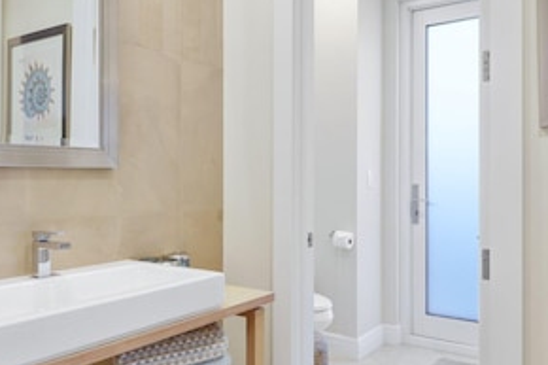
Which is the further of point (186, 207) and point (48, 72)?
point (186, 207)

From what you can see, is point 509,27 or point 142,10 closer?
point 509,27

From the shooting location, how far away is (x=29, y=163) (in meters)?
1.58

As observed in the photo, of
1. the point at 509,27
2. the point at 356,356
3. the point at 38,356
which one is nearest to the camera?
the point at 38,356

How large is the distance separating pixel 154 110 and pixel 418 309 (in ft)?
8.10

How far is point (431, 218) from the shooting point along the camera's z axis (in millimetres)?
3587

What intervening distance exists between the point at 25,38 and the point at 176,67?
22.4 inches

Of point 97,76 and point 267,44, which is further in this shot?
point 267,44

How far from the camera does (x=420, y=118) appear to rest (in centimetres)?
359

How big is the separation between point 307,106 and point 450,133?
177cm

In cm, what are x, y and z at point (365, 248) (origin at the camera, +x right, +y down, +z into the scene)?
(60, 43, 346)

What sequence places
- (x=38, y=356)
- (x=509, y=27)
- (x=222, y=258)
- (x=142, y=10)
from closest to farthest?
(x=38, y=356), (x=509, y=27), (x=142, y=10), (x=222, y=258)

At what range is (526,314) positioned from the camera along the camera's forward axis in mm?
1520

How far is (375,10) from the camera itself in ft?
11.6

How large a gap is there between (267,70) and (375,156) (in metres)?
1.65

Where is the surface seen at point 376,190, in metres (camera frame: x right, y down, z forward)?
(0.70, 0.05, 3.59)

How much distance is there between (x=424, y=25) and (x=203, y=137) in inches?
82.7

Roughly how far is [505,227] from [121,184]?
1248 mm

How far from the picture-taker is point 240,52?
2.18 meters

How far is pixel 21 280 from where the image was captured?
152 cm

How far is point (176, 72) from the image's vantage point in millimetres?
2036

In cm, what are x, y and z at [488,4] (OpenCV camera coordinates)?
(66, -54, 161)

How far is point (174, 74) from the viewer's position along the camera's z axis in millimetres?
2028
